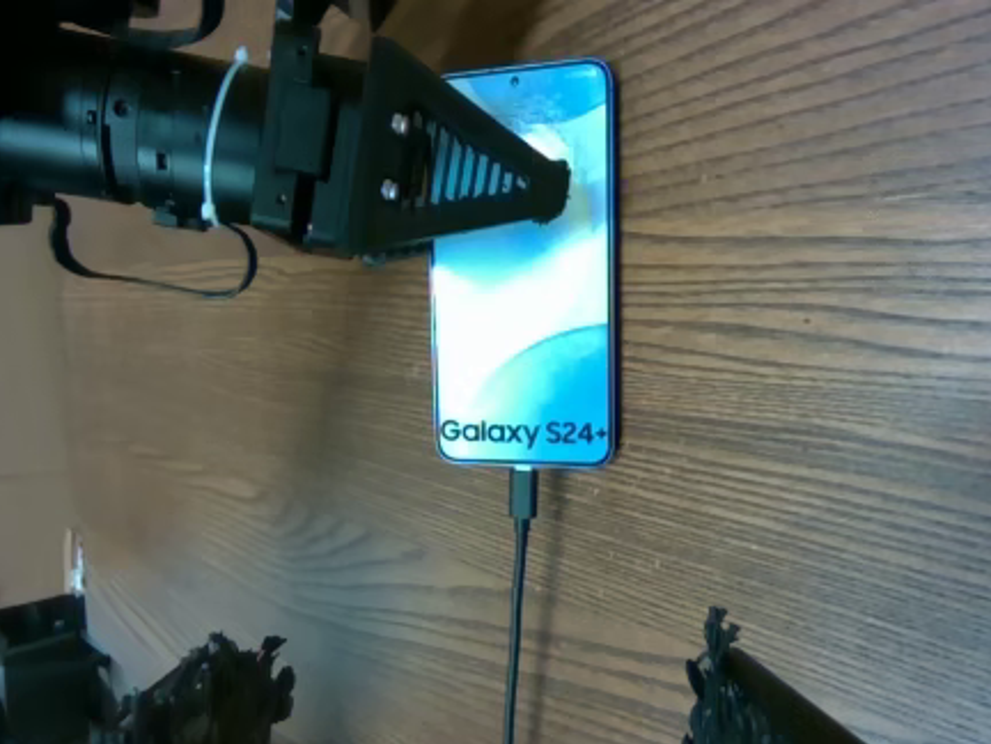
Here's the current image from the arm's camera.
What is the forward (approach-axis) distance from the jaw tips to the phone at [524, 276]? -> 0.23 m
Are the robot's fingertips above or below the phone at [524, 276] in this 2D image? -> Below
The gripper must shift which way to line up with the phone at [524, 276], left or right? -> Right
